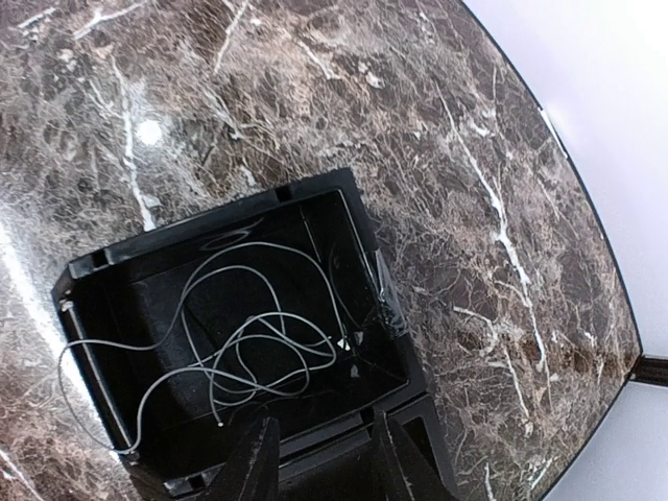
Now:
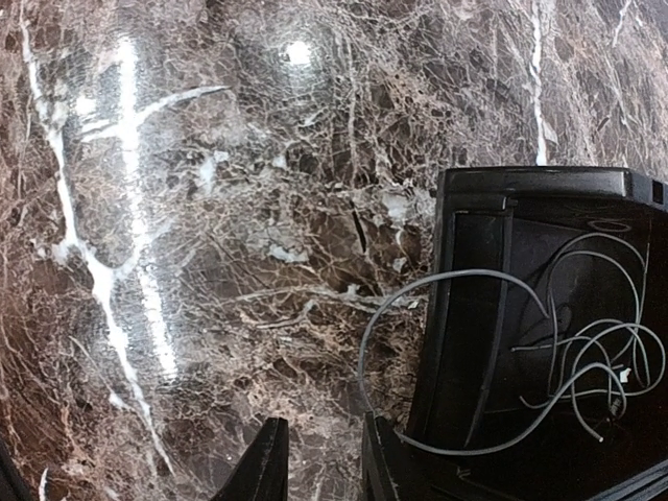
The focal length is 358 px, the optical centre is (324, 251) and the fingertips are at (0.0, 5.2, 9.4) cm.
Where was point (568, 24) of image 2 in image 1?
[159, 92]
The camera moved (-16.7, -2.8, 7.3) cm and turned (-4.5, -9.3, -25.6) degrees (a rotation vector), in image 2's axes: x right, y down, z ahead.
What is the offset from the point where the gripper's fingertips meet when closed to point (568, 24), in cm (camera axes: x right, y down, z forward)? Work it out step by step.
Same point in image 1: (159, 92)
Lens distortion: too large to triangulate
Estimated depth ≈ 15.1 cm
Right of the camera ≈ 14.8 cm
Down from the camera ≈ -13.7 cm
From the fingertips = (right, down, depth) - fingertips = (14.8, -13.7, 15.1) - (0.0, 5.2, 9.4) = (14.8, -18.9, 5.7) cm
Is that point where the fingertips would close? no
